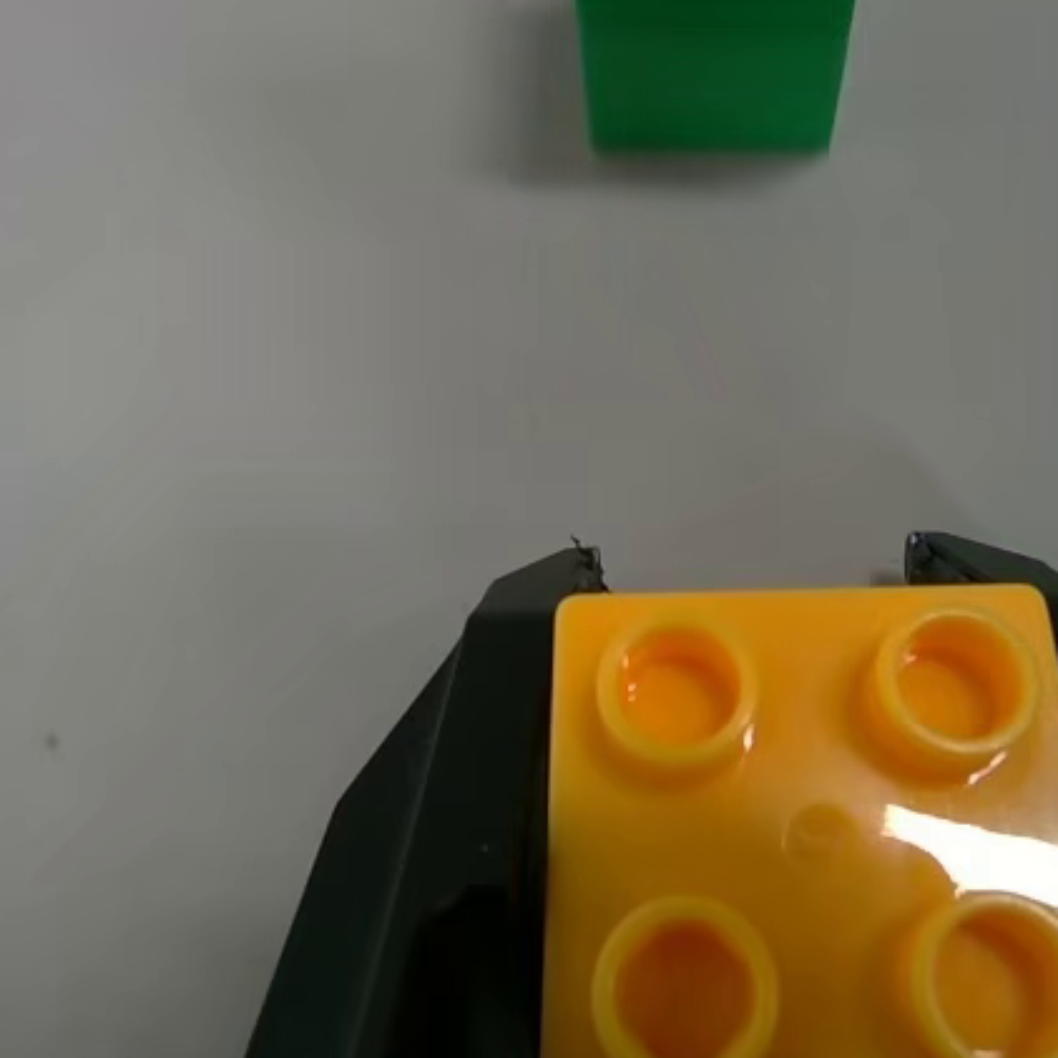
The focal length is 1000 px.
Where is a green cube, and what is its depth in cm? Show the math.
Pixel: (714, 21)
Endpoints: (581, 35), (848, 35)
Size in the image = 848 - 581 = 267 px
Real size ~ 2.8 cm
Depth = focal length * real size / size in the image = 1000 * 2.8 / 267 = 10.5 cm
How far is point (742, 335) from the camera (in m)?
0.109
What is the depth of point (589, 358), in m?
0.109
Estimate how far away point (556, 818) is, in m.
0.063
